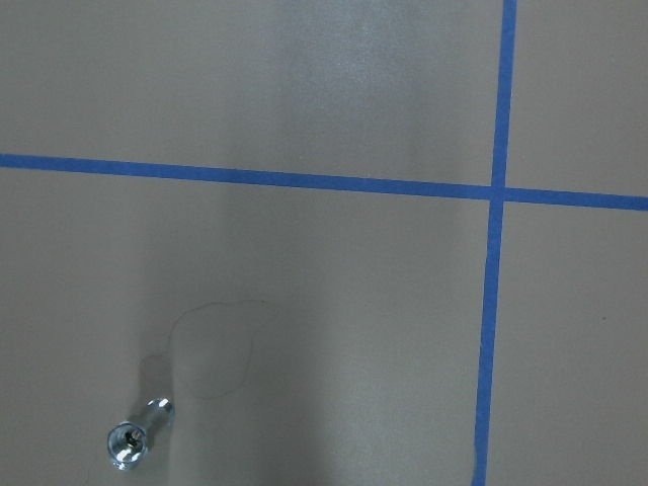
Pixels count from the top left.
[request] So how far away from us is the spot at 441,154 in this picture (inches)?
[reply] It's 13.4 in away.
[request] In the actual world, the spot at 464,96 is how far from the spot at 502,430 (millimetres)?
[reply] Around 244 mm, point to point.
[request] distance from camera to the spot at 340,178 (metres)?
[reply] Roughly 0.342 m from the viewpoint.
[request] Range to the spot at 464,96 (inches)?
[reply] About 13.4 in.
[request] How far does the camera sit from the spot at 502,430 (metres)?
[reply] Roughly 0.337 m from the viewpoint.
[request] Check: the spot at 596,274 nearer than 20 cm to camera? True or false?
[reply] False.
